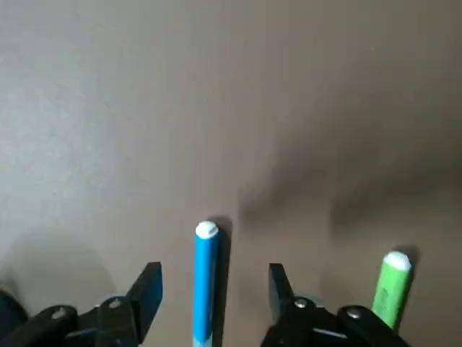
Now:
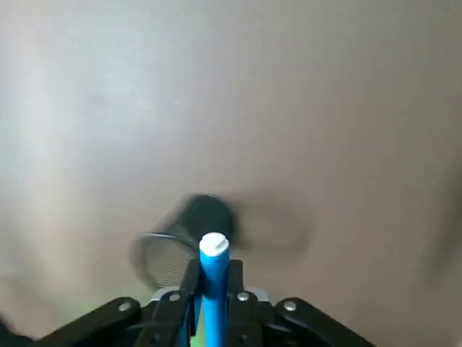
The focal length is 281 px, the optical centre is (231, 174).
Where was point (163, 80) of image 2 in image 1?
out of view
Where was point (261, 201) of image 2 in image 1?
[38, 266]
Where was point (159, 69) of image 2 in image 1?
out of view
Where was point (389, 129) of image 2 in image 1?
[132, 119]
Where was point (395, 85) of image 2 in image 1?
[106, 55]
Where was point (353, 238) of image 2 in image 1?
[170, 282]
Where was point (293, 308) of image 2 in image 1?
on the gripper
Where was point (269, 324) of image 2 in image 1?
on the gripper
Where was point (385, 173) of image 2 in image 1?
[160, 181]
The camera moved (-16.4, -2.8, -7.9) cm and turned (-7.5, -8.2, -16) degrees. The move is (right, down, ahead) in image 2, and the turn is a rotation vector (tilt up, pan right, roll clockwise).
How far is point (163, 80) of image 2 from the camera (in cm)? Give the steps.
In image 1: out of view, so can't triangulate
Depth by eye: about 30.4 cm
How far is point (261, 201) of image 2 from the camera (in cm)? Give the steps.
In image 1: (38, 266)
Lens distortion: small
Corrected for the turn = (38, 266) rotated by (7.5, 8.2, 16) degrees = (84, 176)
Disparity in x = 84 - 261 = -177 px
Pixels from centre = 84 - 231 = -147 px
Depth = (focal length * move right - pixels from centre * move ahead) / disparity = (281 * (-16.4) - (-147) * (-7.9)) / (-177) = (-4608.4 - 1161.3) / (-177) = -5769.7 / (-177) = 32.6 cm
